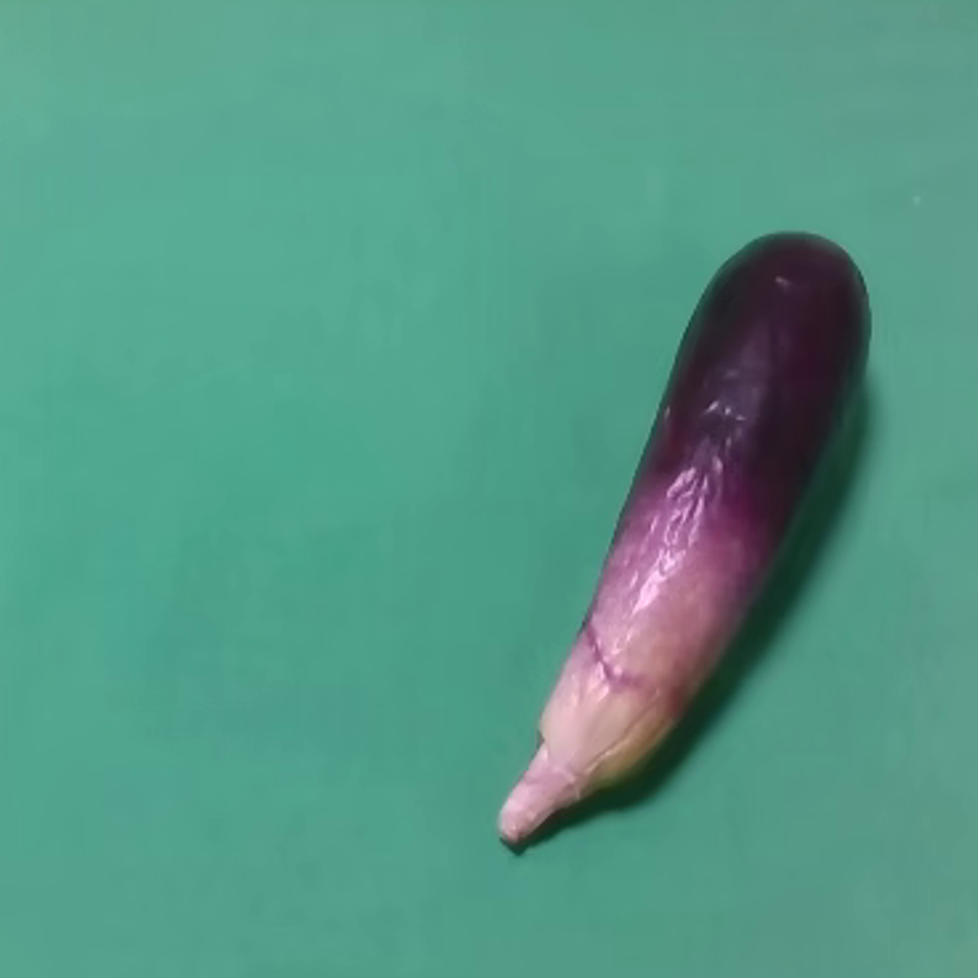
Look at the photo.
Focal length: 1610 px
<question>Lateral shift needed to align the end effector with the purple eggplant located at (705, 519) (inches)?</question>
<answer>For the purple eggplant located at (705, 519): 3.6 inches to the right.</answer>
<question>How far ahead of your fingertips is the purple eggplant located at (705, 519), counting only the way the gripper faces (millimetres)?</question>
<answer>222 millimetres ahead.</answer>
